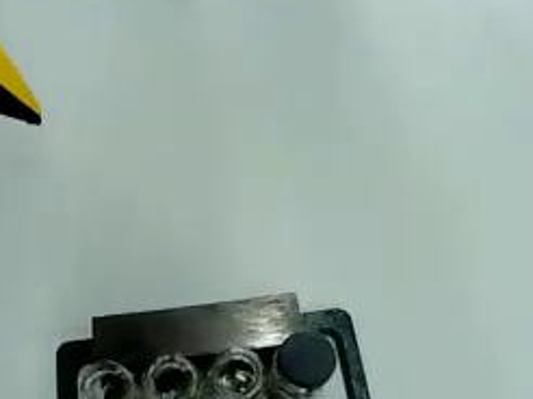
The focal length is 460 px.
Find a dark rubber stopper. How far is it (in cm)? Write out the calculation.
Position in the image: (306, 361)
Endpoints: (305, 332), (305, 387)
Size in the image = 387 - 332 = 55 px
Real size ~ 1.8 cm
Distance = focal length * real size / size in the image = 460 * 1.8 / 55 = 15.1 cm
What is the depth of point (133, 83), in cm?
30.5
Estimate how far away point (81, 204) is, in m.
0.251
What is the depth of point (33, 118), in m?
0.199
